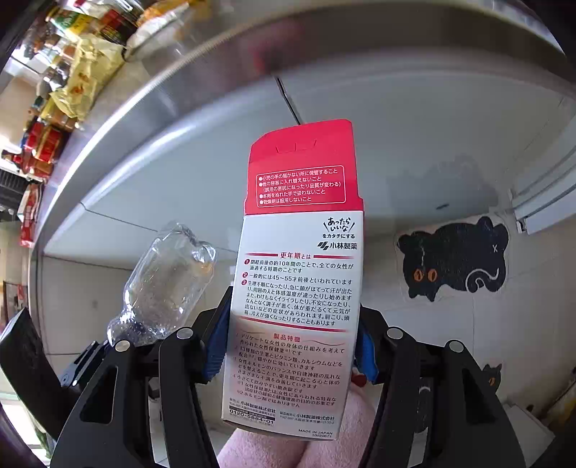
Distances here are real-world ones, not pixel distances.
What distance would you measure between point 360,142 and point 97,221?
46.8 cm

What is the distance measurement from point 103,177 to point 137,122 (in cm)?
10.2

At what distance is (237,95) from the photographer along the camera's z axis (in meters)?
0.12

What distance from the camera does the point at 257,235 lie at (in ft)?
0.33

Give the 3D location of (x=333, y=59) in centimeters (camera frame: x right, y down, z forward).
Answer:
(2.8, -10.9, 10.2)

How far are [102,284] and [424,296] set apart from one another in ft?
4.83

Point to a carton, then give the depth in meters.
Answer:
(299, 274), 0.089 meters

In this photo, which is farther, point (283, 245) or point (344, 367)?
point (283, 245)

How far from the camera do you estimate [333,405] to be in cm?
6.8

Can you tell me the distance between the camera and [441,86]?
5.13 inches

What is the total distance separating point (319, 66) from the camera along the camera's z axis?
0.348 feet

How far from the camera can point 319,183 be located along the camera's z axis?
0.09m

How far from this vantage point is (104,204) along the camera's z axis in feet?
0.84

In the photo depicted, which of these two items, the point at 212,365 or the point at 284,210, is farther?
the point at 284,210

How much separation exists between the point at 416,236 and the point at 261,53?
82.8 centimetres

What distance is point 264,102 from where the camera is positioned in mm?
157

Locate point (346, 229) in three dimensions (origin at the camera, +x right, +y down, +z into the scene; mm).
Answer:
(24, -3, 87)

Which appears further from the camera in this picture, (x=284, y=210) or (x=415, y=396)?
(x=284, y=210)
